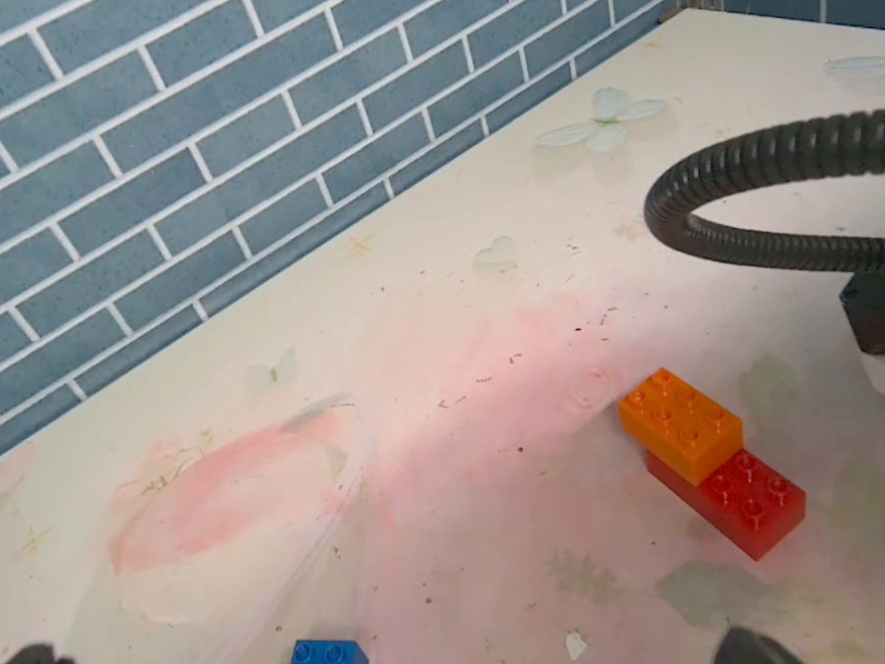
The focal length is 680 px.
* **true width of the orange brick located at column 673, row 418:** 3.5 centimetres
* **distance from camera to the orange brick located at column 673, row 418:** 32.0 centimetres
